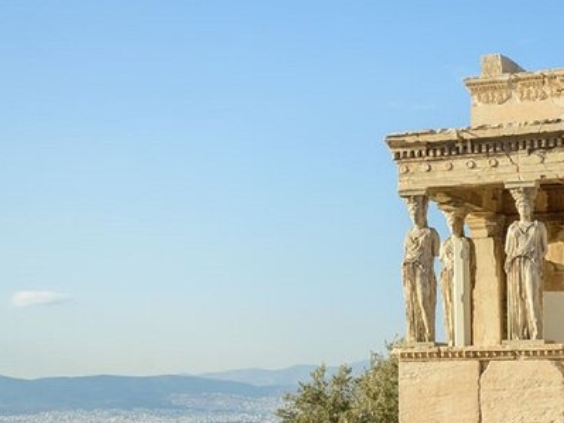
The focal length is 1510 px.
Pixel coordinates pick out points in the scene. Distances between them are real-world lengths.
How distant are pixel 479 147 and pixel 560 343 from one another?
8.16 ft

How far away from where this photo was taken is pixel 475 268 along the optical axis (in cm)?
1976

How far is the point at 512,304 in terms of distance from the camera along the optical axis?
17317 millimetres

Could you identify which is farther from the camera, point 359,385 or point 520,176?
point 359,385

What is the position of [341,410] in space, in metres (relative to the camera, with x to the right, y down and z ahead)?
(1.12, 3.75, 28.42)

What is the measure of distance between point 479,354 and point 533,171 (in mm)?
2182

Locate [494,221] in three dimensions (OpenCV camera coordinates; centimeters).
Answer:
(276, 13, 1968)

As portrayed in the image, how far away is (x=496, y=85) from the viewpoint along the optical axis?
19910mm

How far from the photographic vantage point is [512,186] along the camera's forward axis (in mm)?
17373

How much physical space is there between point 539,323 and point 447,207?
2.42 meters

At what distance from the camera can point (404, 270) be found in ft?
58.4

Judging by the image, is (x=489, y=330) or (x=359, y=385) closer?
(x=489, y=330)

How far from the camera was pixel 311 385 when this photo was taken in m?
29.0

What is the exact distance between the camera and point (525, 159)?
17344 mm

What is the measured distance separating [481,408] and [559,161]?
9.68ft

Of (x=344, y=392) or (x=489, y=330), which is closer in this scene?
(x=489, y=330)

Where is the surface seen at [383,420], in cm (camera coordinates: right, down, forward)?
(182, 375, 2701)

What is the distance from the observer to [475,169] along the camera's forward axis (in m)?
17.6

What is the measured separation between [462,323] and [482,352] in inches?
78.1

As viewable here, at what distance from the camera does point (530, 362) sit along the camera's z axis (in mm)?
17020

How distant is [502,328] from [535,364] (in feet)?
8.45
